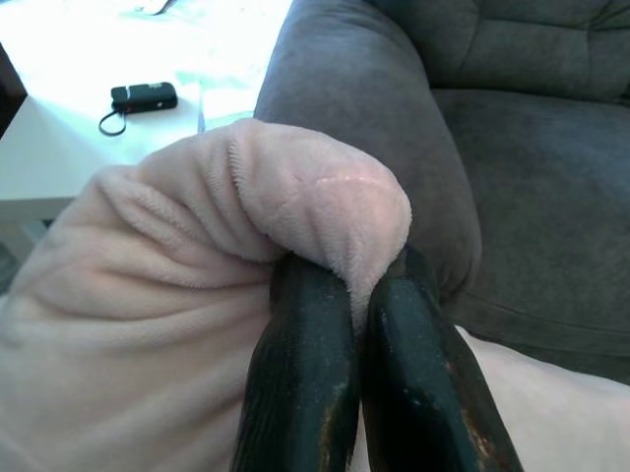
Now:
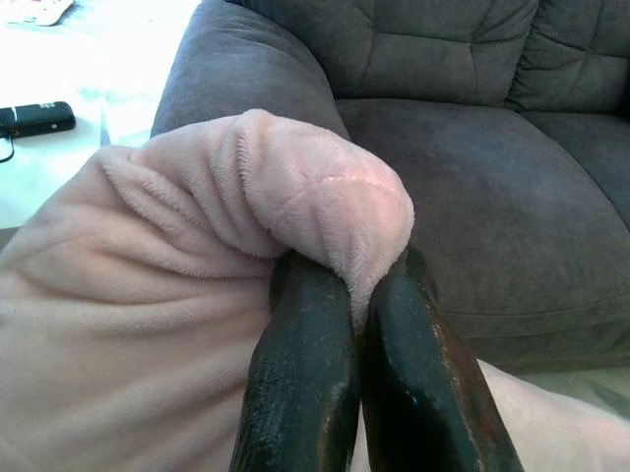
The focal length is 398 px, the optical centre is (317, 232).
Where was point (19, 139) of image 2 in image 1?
[130, 115]
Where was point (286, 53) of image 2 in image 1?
[387, 38]
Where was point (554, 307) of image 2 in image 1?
out of view
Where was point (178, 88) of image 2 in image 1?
[282, 69]
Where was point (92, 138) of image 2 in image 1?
[191, 117]
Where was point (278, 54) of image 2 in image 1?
[378, 39]
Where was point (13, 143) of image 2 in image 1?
[125, 118]
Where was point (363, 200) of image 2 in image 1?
moved
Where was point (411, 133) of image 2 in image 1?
[511, 127]
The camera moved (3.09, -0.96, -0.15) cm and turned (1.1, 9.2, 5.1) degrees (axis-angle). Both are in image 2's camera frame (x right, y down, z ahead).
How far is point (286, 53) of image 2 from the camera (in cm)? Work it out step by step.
Match in image 1: (387, 38)
Lens distortion: small
Without the rotation = (387, 38) rotated by (-1.1, -9.2, -5.1) degrees = (305, 47)
Shift in x = 305 − 286 = 19 px
Pixels from centre = 305 − 317 = -12 px
Depth = (focal length × move right − pixels from centre × move ahead) ÷ shift = (398 × 3.09 − (-12) × (-0.15)) ÷ 19 = (1229.82 − 1.8) ÷ 19 = 1228.02 ÷ 19 = 64.6 cm
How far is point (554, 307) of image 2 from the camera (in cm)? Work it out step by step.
Match in image 1: out of view, so can't triangulate
Depth ≈ 57.1 cm
